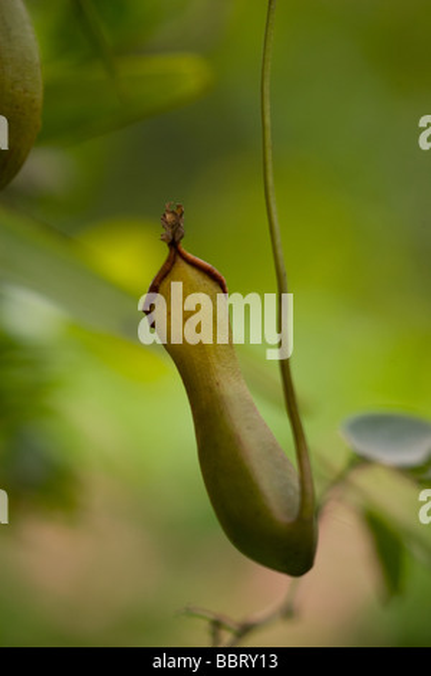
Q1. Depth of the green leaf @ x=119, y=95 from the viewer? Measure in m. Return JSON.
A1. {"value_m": 0.610}

